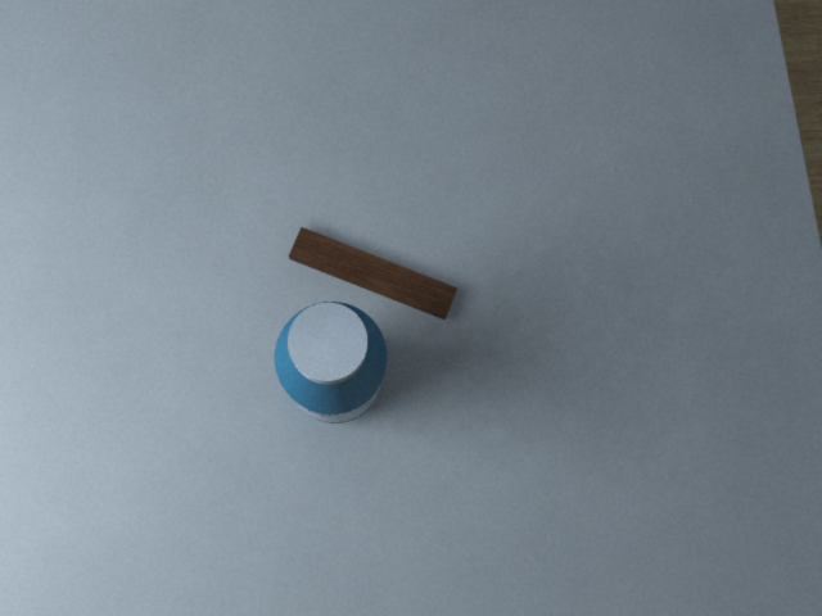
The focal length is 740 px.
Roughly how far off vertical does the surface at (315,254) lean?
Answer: 90°
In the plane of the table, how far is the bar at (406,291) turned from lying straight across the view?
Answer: 21°
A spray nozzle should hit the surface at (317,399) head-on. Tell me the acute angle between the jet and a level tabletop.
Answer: 22°
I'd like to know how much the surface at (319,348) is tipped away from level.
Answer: 0°
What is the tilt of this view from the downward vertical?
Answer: 12°
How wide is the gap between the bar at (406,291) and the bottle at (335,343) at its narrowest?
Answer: 30 millimeters
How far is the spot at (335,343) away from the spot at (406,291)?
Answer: 144 millimeters
